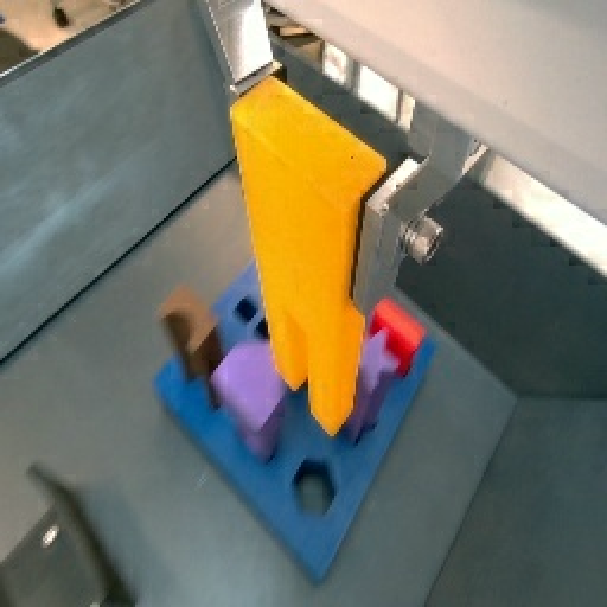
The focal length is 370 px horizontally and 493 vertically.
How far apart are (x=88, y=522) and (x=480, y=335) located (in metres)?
0.47

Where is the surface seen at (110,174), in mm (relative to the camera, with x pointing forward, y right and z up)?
(516, -262, 136)

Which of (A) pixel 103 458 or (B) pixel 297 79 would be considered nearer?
(A) pixel 103 458

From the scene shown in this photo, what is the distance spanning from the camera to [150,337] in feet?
1.56

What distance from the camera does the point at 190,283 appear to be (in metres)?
0.51

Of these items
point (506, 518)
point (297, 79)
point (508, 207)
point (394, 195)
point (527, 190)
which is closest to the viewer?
point (394, 195)

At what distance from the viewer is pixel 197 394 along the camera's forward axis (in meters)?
0.40

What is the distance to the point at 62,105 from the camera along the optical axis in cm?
48.6

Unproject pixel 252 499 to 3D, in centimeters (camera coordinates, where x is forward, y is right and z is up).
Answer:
(35.3, -4.2, -14.1)

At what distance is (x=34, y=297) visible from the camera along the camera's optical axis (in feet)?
1.54

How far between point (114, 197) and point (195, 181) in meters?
0.12

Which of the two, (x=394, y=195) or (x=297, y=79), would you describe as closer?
(x=394, y=195)

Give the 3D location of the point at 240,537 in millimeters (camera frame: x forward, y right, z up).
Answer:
(384, -58, -183)

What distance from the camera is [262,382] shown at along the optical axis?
0.29 meters

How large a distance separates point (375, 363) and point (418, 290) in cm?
22.0

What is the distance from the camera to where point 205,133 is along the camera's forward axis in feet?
1.94

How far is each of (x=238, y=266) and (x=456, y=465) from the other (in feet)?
1.10

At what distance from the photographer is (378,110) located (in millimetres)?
456

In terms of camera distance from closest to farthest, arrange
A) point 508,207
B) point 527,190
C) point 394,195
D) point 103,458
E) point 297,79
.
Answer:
point 394,195, point 508,207, point 103,458, point 527,190, point 297,79

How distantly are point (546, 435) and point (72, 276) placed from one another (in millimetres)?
594

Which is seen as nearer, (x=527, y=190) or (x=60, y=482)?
(x=60, y=482)

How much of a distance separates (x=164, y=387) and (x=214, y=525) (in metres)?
0.12

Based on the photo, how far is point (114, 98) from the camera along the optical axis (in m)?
0.52
